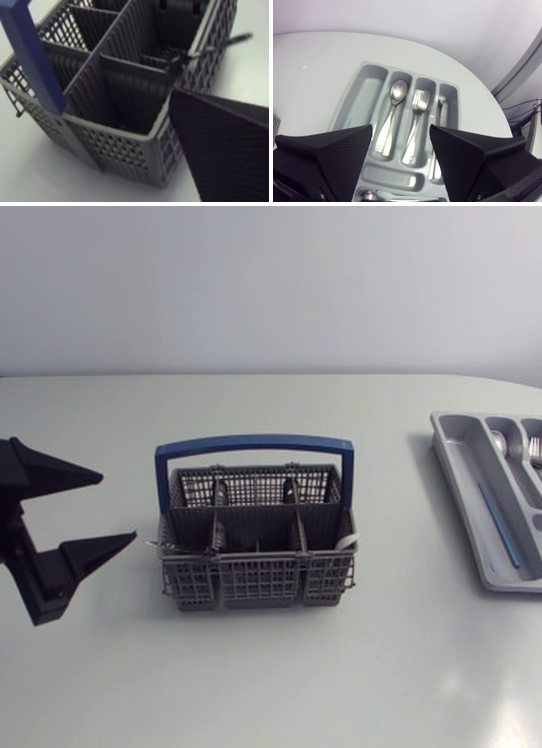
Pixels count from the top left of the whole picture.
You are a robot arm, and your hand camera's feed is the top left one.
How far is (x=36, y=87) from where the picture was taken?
18.8 cm

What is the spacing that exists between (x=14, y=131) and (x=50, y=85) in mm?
194

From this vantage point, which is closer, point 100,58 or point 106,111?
point 100,58

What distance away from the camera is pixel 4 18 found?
0.15 metres

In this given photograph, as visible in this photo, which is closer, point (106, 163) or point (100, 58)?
point (100, 58)

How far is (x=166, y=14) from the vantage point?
0.30 meters

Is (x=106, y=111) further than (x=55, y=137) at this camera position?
No

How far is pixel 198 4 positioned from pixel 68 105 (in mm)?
157

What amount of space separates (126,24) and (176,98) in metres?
0.17

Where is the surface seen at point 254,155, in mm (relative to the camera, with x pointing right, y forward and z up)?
(29, 69, -14)

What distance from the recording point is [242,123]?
0.07 metres

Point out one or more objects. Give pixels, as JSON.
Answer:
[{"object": "grey mesh blue-handled cutlery basket", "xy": [126, 58]}]

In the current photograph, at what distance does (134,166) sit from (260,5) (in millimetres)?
290

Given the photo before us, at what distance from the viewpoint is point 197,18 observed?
0.948ft

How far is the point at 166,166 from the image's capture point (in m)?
0.24

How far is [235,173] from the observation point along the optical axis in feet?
0.25

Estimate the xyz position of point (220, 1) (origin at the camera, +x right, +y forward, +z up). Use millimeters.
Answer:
(78, 252, 83)

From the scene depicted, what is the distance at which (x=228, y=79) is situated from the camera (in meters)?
0.34
